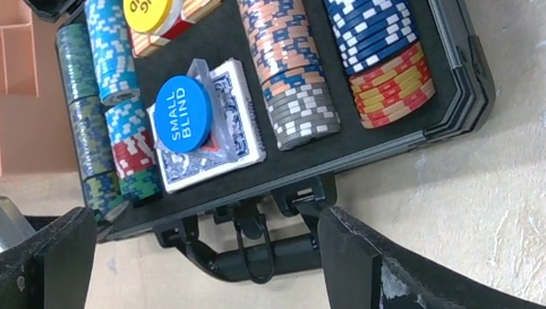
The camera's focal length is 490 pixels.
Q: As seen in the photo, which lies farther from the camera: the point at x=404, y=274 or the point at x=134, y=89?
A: the point at x=134, y=89
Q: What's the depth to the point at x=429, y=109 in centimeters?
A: about 24.6 cm
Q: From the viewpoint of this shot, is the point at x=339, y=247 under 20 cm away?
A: yes
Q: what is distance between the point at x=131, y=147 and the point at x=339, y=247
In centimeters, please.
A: about 26.6 cm
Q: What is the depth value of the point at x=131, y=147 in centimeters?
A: about 36.4 cm
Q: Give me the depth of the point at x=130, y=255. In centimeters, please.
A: about 47.2 cm
